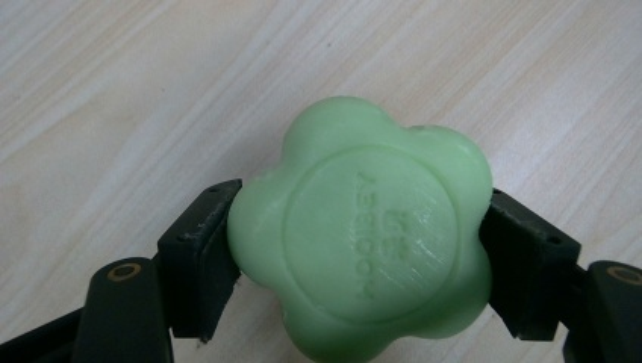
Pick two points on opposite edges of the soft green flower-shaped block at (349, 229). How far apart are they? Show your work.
Physical size ≈ 5.8 cm
Edge pixels: (229, 229), (477, 229)
Size in pixels = 477 - 229 = 248 px
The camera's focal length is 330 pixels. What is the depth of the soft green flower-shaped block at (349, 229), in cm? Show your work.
Distance from the camera = focal length × physical size / size in pixels = 330 × 5.8 / 248 = 7.7 cm
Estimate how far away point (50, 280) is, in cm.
12.8
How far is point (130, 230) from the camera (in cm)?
13.0
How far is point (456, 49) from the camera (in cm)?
13.7
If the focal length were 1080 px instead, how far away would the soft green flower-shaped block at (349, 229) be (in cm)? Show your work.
Distance from the camera = focal length × physical size / size in pixels = 1080 × 5.8 / 248 = 25.3 cm
